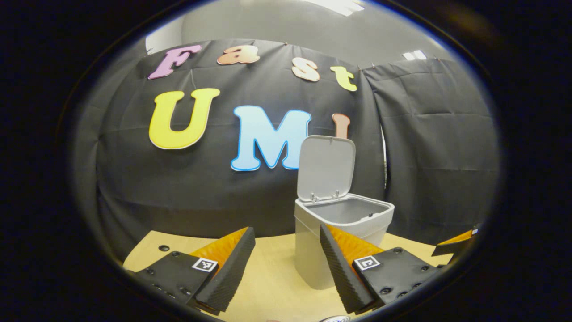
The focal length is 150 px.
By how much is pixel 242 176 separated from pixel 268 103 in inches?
15.86

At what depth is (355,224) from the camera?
0.210 metres

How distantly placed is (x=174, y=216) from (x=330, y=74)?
1305 millimetres

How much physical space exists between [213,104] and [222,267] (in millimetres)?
665

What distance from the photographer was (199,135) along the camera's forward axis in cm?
50.8

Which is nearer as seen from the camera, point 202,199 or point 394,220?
point 202,199

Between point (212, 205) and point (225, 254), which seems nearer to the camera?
point (225, 254)

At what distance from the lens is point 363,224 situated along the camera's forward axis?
21.5 cm

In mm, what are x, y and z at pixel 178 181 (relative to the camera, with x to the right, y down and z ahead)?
(-442, 74, 466)

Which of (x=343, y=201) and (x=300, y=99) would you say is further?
(x=300, y=99)

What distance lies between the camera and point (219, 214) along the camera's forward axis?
53.0 cm

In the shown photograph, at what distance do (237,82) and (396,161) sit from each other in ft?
3.829

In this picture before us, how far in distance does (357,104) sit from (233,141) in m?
0.876

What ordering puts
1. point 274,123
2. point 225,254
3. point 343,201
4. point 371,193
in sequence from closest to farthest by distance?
point 225,254 < point 343,201 < point 274,123 < point 371,193

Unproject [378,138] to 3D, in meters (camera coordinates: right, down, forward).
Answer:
(0.720, -0.239, 0.923)

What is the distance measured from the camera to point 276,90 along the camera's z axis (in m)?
0.637

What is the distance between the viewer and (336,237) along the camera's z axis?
108 millimetres

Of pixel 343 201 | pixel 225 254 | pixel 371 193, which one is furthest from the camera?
pixel 371 193

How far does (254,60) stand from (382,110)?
1.091 m

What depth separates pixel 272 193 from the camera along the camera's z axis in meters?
0.612

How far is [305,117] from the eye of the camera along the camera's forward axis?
0.677 meters

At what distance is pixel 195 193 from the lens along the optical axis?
0.494 meters

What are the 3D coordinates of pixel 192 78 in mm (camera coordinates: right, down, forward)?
(-467, -497, 473)
